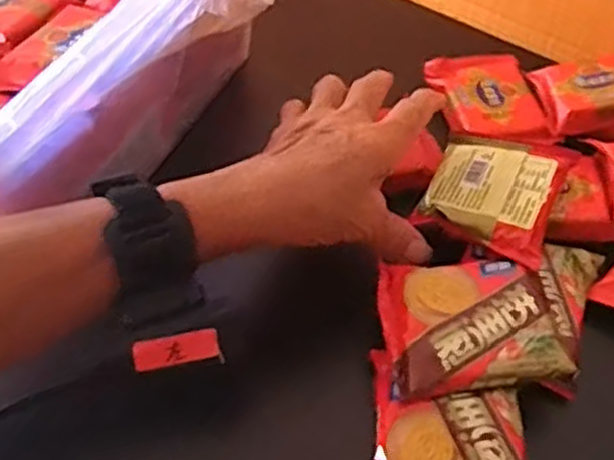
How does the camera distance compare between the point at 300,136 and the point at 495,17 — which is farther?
the point at 495,17

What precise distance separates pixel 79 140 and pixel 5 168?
0.174ft

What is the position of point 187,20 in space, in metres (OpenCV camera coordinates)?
(-0.063, -0.110, 0.399)

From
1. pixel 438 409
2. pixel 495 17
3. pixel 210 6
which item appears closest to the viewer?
pixel 438 409

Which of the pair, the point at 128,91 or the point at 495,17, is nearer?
the point at 128,91

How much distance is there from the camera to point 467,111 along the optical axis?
1.623 feet

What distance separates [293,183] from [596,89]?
9.59 inches

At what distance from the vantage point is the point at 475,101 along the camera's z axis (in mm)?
501

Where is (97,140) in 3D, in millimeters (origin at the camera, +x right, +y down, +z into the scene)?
(-107, -46, 391)

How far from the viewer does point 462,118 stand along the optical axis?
1.609 ft

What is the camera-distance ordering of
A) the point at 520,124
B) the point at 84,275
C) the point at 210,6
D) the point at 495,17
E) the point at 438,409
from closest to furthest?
the point at 84,275
the point at 438,409
the point at 210,6
the point at 520,124
the point at 495,17

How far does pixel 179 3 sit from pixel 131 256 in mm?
144

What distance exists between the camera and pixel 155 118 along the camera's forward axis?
0.444 m

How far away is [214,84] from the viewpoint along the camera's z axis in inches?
20.31

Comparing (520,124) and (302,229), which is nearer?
(302,229)

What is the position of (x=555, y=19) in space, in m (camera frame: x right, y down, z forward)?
(0.182, -0.154, 0.550)

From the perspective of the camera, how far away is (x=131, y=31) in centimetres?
35.7

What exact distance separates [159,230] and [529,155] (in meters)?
0.228

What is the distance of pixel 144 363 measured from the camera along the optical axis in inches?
13.65

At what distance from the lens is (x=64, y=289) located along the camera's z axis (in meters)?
0.318

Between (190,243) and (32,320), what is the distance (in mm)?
73

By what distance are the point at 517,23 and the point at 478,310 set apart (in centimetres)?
28.5

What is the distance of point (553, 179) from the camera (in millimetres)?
430
